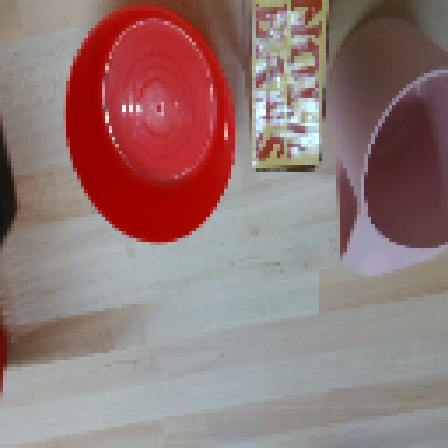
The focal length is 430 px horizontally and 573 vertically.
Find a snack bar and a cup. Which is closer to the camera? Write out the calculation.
Snack bar: pixel (292, 85), depth ≈ 20.3 cm
Cup: pixel (397, 148), depth ≈ 31.9 cm
Depths: 20.3 < 31.9
Answer: snack bar
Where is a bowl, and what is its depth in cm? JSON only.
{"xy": [152, 120], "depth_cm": 33.0}
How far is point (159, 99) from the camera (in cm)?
32.5
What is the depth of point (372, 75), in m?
0.26
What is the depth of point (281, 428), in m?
0.45
